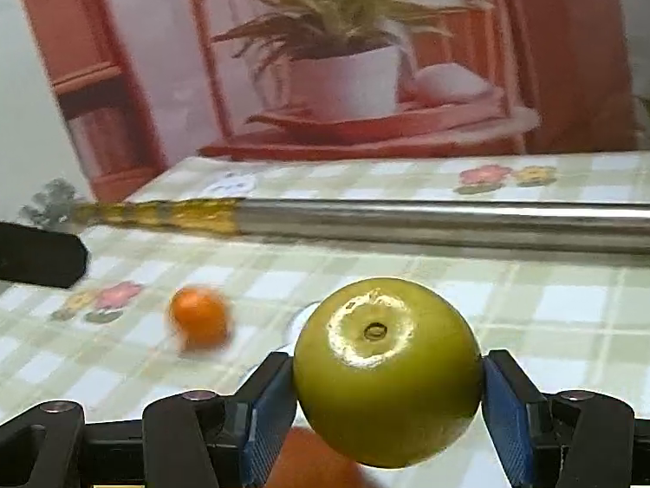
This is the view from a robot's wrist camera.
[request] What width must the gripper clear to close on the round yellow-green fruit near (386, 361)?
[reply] Just about 4.1 cm.
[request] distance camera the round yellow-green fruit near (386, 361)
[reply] The round yellow-green fruit near (386, 361) sits about 12.6 cm away.
